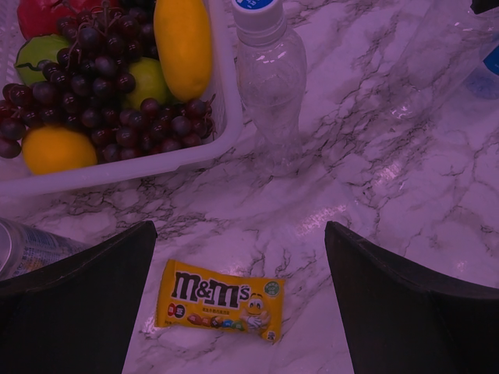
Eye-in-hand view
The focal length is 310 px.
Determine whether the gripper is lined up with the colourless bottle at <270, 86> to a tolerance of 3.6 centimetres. Yep
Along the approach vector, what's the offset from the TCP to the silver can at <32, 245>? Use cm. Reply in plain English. Around 3.0 centimetres to go.
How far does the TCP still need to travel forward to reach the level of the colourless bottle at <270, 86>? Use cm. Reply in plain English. About 11.2 centimetres along the axis.
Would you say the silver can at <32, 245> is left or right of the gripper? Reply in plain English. The silver can at <32, 245>? left.
